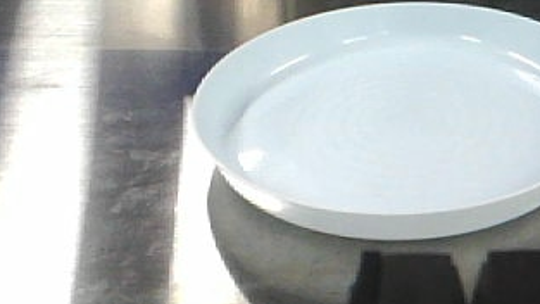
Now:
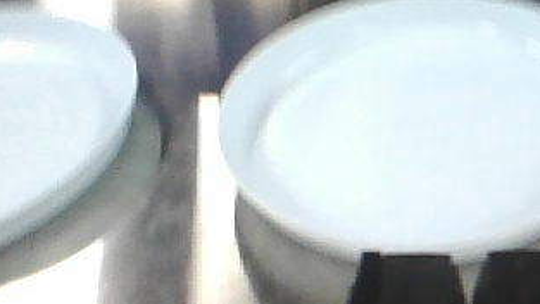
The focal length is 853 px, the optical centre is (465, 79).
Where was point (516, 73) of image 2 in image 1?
[504, 76]
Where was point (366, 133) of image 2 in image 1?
[348, 124]
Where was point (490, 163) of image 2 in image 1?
[476, 151]
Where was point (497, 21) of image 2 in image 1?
[485, 29]
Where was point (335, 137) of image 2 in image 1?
[316, 127]
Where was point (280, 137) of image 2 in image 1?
[259, 126]
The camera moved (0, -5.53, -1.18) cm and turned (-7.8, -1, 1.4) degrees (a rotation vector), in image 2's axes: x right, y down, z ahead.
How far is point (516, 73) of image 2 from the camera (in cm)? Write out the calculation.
Same point in image 1: (504, 76)
Lens distortion: small
Without the rotation = (504, 76) rotated by (7.8, 1, -1.4) degrees = (518, -42)
Shift in y = -42 - 73 = -115 px
Pixels from centre = -42 - 79 = -121 px
Depth = (focal length · move down - pixels from centre · move ahead) / shift = (853 · (-5.53) - (-121) · (-1.18)) / (-115) = (-4717.09 - 142.78) / (-115) = -4859.87 / (-115) = 42.3 cm
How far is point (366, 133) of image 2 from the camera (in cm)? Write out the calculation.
Same point in image 1: (348, 124)
Lens distortion: small
Without the rotation = (348, 124) rotated by (7.8, 1, -1.4) degrees = (363, 10)
Shift in y = 10 - 133 = -123 px
Pixels from centre = 10 - 79 = -69 px
Depth = (focal length · move down - pixels from centre · move ahead) / shift = (853 · (-5.53) - (-69) · (-1.18)) / (-123) = (-4717.09 - 81.42) / (-123) = -4798.51 / (-123) = 39.0 cm
